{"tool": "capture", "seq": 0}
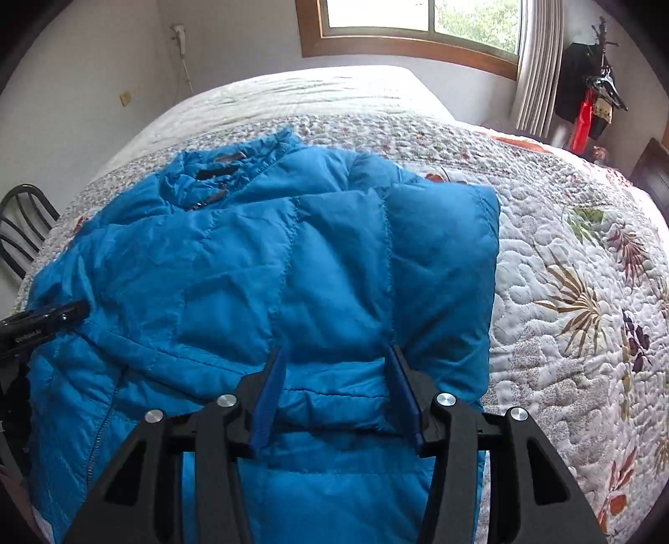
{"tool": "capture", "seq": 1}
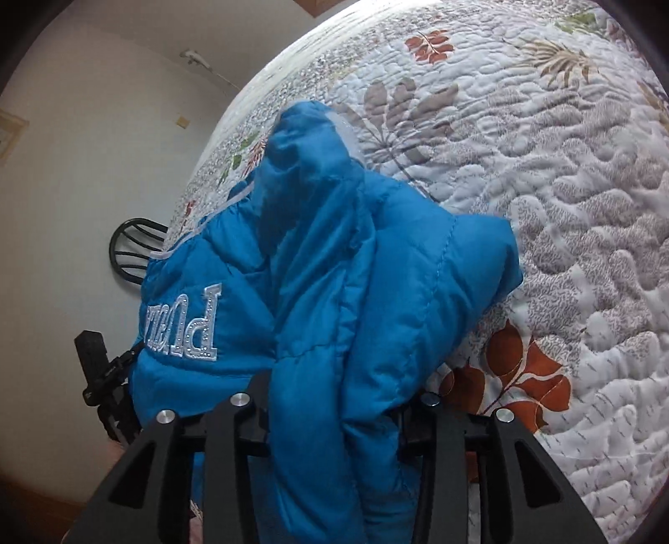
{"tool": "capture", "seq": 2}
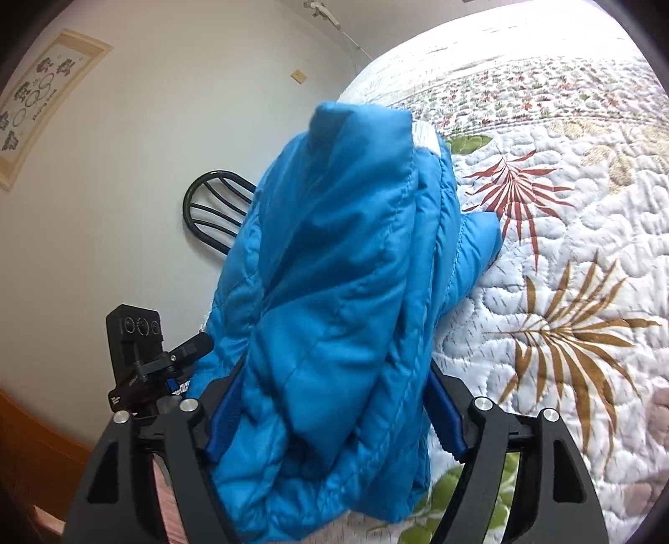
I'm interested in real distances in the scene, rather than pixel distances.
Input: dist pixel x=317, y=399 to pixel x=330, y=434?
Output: around 0.6 inches
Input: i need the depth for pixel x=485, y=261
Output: around 5.0 inches
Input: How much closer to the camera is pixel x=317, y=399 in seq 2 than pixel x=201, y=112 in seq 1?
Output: 51.1 inches
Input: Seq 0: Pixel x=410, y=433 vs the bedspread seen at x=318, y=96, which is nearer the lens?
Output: pixel x=410, y=433
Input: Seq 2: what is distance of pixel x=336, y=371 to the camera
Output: around 3.2 inches
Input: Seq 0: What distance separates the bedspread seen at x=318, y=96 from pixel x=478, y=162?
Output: around 15.1 inches
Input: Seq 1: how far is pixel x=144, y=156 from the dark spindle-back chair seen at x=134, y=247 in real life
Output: around 23.3 inches
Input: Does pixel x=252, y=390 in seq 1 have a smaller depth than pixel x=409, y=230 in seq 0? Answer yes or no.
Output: yes
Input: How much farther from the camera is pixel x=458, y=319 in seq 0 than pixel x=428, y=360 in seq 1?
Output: 1.6 inches
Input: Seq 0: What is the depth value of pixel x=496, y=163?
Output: around 9.8 inches
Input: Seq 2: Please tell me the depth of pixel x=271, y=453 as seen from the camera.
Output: around 3.1 inches
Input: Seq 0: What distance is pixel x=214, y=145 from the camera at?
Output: around 13.2 inches
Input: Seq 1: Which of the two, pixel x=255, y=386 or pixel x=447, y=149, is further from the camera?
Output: pixel x=447, y=149
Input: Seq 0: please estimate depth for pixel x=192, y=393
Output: around 4.4 inches
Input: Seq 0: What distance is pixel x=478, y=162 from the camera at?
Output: around 9.9 inches
